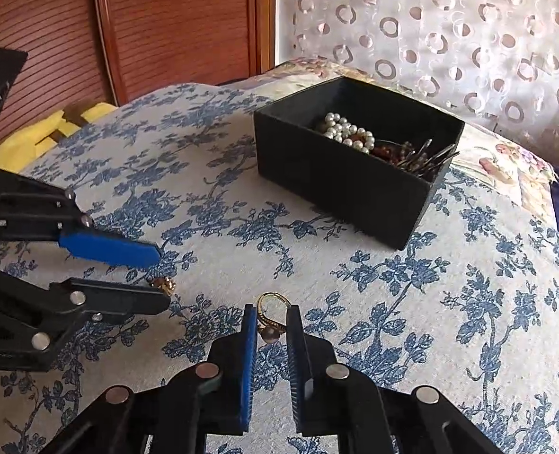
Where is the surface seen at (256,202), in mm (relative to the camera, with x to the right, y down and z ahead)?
(-16, -18, 211)

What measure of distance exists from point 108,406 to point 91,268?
141mm

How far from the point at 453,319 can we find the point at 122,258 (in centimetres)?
19.5

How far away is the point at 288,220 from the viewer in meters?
0.199

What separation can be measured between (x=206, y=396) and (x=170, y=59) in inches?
43.66

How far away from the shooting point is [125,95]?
2.615ft

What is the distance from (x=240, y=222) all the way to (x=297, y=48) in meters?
2.295

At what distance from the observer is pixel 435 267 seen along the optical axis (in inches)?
6.72

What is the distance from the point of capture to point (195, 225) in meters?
0.196

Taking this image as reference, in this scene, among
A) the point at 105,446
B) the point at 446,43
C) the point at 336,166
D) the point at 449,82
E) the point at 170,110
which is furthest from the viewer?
the point at 449,82

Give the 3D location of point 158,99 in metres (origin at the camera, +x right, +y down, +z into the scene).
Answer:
(-0.175, -0.190, 0.373)

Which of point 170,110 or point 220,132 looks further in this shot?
point 170,110

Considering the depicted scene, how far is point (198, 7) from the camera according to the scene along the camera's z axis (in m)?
0.842

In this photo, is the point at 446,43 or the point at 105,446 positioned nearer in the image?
the point at 105,446

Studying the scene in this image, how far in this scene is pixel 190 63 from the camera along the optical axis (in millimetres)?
963

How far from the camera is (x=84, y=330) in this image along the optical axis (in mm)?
137

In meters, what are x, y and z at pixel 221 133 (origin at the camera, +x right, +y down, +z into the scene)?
(-0.058, -0.096, 0.285)

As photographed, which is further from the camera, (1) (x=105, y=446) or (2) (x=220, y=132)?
(2) (x=220, y=132)

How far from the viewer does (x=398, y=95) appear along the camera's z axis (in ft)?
0.757

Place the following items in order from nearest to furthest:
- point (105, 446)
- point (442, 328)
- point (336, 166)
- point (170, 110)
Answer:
point (105, 446), point (442, 328), point (336, 166), point (170, 110)

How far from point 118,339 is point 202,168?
157mm

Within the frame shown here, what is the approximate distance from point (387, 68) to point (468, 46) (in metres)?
0.615

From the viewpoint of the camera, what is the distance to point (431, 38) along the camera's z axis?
1.399 meters
